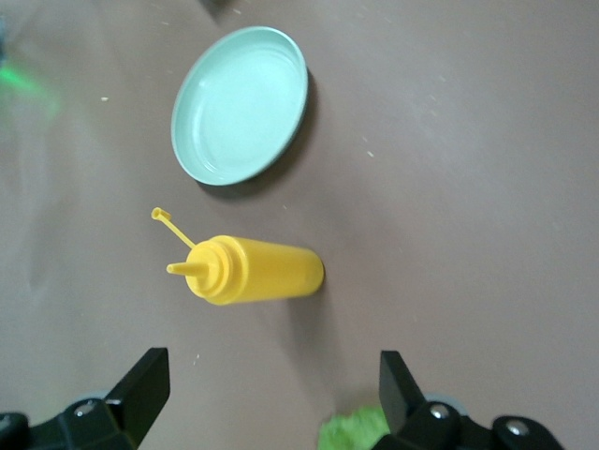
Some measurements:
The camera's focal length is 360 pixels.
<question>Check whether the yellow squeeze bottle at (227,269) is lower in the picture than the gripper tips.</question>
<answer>no</answer>
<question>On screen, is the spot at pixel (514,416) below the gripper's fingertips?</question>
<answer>yes</answer>
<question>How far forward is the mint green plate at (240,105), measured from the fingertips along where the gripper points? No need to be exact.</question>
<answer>31 cm</answer>
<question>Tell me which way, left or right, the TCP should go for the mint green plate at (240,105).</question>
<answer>left</answer>
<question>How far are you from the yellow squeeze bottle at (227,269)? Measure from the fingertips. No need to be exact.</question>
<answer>8 cm</answer>
